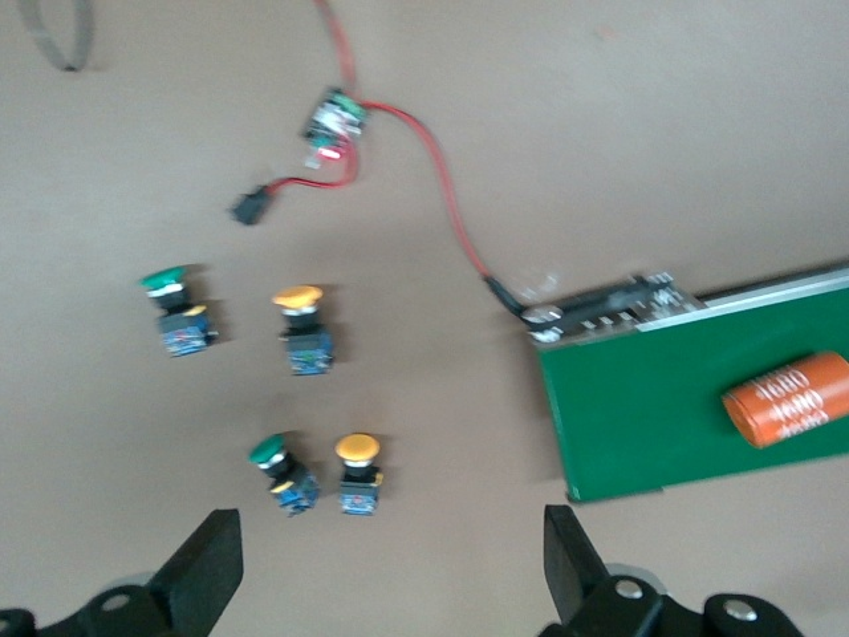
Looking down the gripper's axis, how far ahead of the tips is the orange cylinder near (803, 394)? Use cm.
22.0 centimetres.
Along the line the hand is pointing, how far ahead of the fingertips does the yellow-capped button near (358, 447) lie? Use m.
0.333 metres.
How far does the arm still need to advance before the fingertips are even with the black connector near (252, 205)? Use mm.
295 millimetres.
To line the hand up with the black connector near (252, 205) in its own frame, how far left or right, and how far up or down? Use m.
0.143 metres to the left, then 0.141 metres up.
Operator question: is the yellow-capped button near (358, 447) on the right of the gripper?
No.
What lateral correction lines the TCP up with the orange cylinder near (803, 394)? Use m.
0.292 metres to the right.
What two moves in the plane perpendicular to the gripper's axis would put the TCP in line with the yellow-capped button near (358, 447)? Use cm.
5.9 centimetres to the left, then 8.9 centimetres down.
